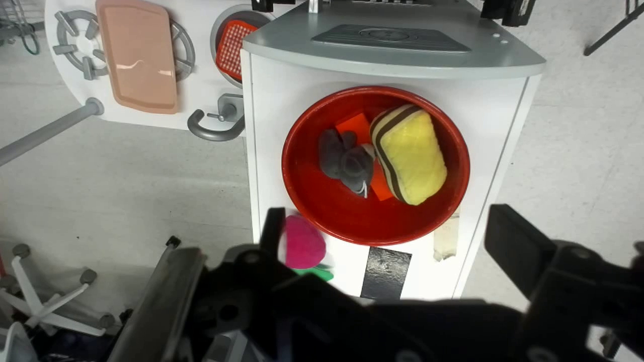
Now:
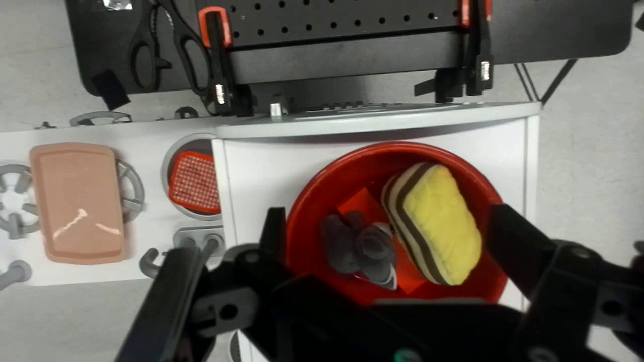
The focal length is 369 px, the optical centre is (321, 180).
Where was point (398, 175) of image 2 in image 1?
[386, 113]
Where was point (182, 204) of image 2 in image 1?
[227, 72]
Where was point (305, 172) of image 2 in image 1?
[315, 89]
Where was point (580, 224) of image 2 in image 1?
[624, 153]
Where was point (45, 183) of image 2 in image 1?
[110, 34]
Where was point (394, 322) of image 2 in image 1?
on the gripper
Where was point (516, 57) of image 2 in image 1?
out of view
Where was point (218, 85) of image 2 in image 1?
out of view
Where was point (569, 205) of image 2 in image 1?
[620, 132]
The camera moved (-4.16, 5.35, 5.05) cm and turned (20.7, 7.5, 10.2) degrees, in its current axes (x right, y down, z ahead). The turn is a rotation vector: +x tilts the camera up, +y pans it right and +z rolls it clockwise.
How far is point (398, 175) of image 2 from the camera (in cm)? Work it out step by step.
Match in image 1: (386, 113)
Lens distortion: small
Without the rotation = (386, 113) rotated by (-20.7, -7.5, -10.2) degrees = (336, 241)
Shift in y = 241 − 175 = 66 px
Pixels from centre = 241 − 180 = 61 px
Depth = (focal length × move down − pixels from centre × move ahead) ÷ shift = (369 × 5.35 − 61 × 5.05) ÷ 66 = (1974.15 − 308.05) ÷ 66 = 1666.1 ÷ 66 = 25.2 cm
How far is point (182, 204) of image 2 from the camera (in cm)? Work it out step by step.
Match in image 1: (227, 72)
Lens distortion: small
Without the rotation = (227, 72) rotated by (-20.7, -7.5, -10.2) degrees = (171, 229)
Shift in y = 229 − 204 = 25 px
Pixels from centre = 229 − 180 = 49 px
Depth = (focal length × move down − pixels from centre × move ahead) ÷ shift = (369 × 5.35 − 49 × 5.05) ÷ 25 = (1974.15 − 247.45) ÷ 25 = 1726.7 ÷ 25 = 69.1 cm
